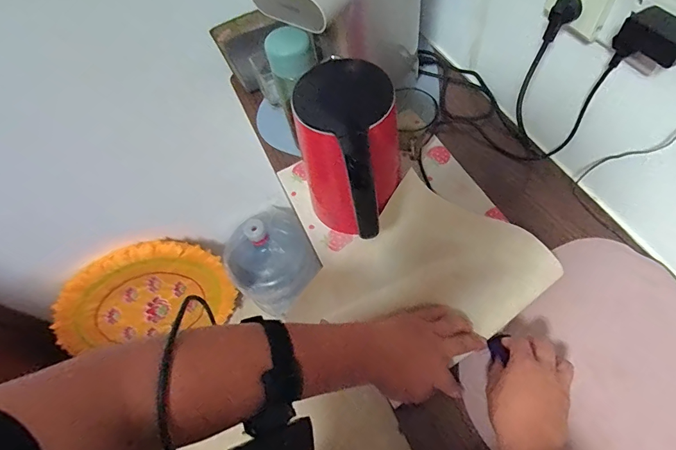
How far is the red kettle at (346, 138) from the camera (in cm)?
56.4
